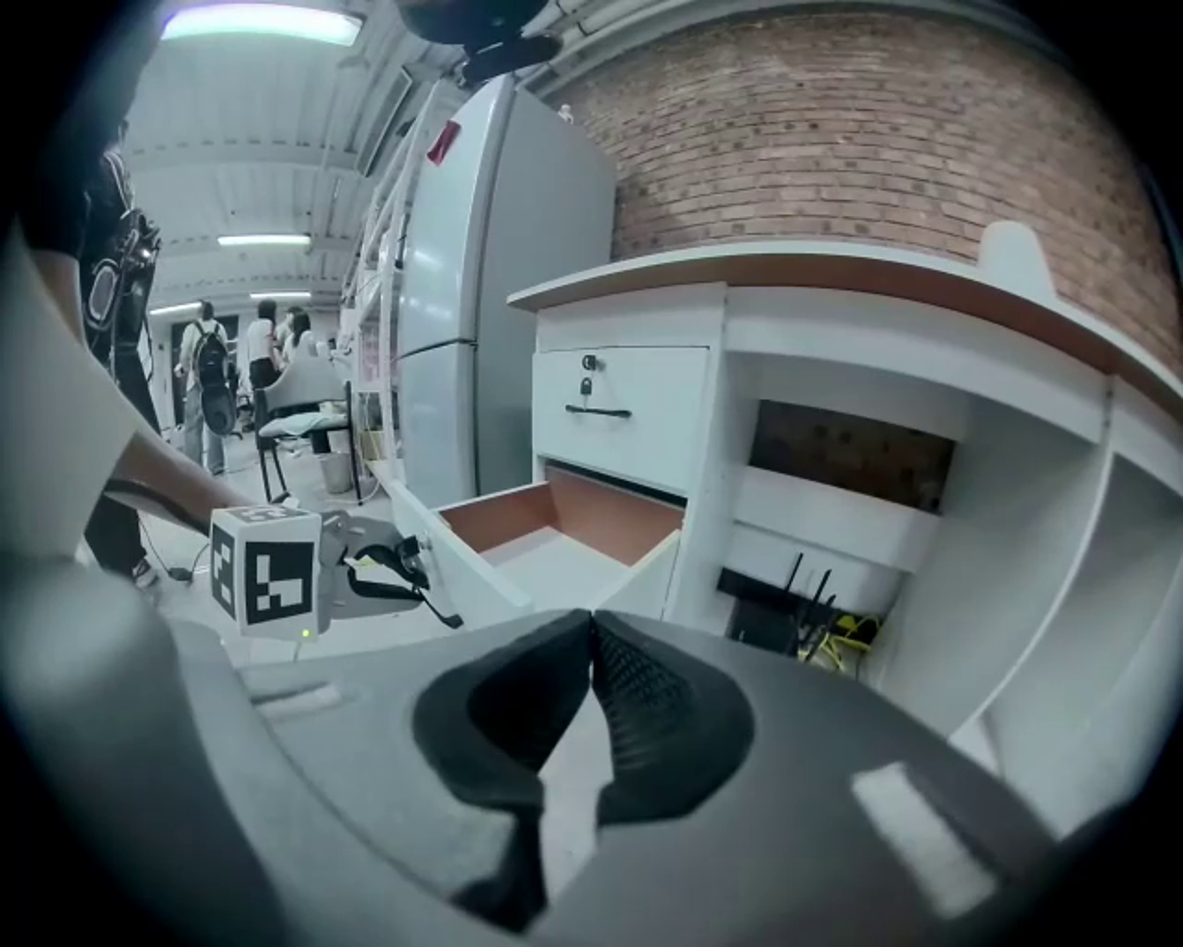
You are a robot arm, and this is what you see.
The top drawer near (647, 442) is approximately 17.6 cm in width.
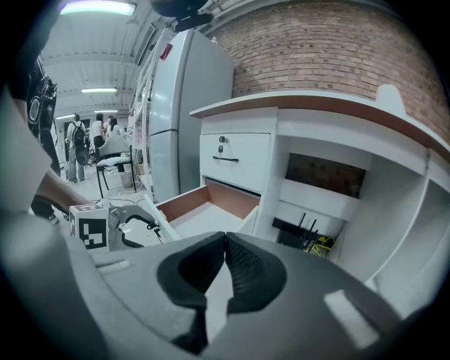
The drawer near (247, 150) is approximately 17.5 cm in width.
